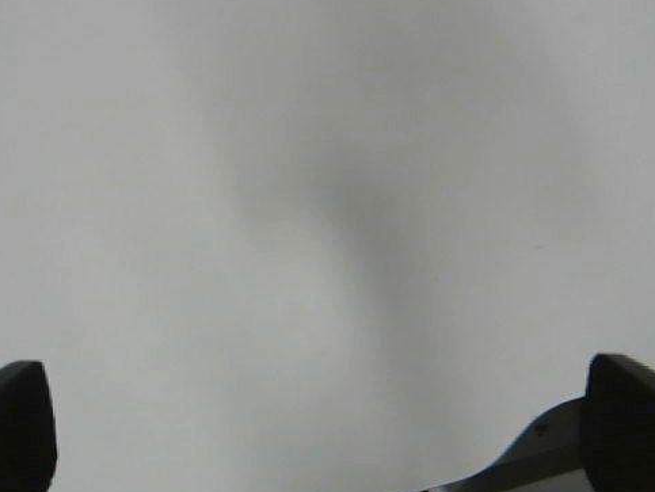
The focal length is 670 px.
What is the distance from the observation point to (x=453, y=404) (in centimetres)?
31.1

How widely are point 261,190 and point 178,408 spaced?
0.366ft

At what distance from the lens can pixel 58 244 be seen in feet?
1.01

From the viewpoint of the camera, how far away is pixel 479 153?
29.4 cm

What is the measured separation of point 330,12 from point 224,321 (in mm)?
147

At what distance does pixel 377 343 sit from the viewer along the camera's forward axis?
0.31 metres

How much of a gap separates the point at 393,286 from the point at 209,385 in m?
0.10

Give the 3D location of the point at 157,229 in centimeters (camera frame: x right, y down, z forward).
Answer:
(-7.8, -0.7, 30.6)

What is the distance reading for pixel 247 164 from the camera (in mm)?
299

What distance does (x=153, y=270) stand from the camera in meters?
0.31

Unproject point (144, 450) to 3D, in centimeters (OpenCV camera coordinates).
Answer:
(-8.8, 9.8, 32.3)

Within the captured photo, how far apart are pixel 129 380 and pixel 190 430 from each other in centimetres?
3.8

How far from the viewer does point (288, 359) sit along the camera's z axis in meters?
0.31

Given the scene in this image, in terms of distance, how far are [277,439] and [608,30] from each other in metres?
0.23

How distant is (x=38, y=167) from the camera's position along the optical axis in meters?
0.30

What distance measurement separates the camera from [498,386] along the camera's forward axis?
30.9 cm

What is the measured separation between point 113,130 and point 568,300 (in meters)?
0.22

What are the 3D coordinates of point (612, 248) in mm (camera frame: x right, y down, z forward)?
(125, 1, 297)
